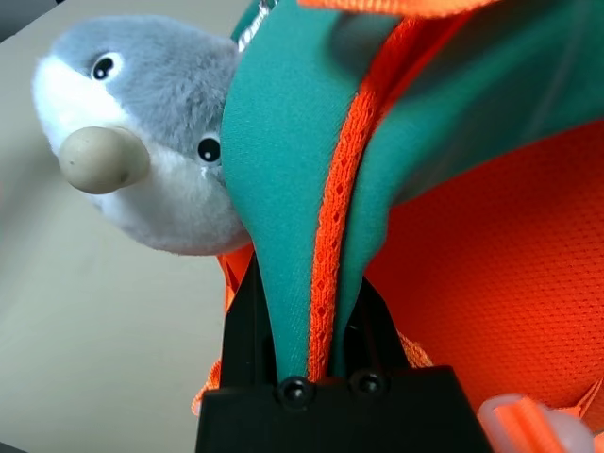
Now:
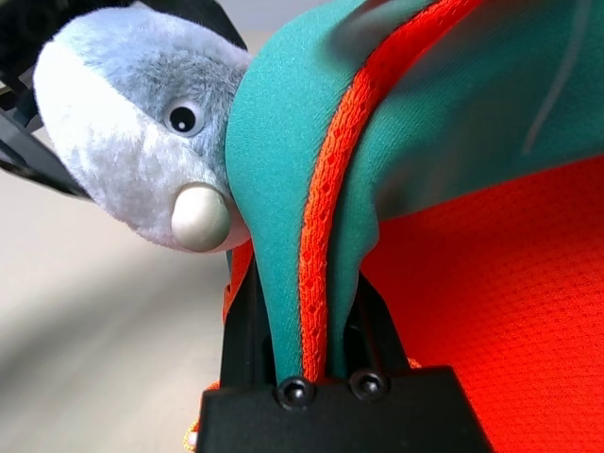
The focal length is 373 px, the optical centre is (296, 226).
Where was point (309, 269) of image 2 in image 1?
moved
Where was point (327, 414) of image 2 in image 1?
on the gripper
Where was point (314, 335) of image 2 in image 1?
moved
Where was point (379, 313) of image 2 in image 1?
on the gripper
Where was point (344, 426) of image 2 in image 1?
on the gripper
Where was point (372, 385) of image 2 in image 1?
on the gripper
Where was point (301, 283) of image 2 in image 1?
moved
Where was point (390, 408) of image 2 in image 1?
on the gripper
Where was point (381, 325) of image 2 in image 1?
on the gripper
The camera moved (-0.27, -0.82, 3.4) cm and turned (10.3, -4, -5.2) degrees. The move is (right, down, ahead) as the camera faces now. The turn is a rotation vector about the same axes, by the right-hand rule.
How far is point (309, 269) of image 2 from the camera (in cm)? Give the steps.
Match in image 1: it moved, so can't triangulate
Depth ≈ 7.7 cm
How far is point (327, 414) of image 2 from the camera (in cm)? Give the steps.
Match in image 1: it moves with the camera, so can't triangulate
Depth ≈ 6.6 cm
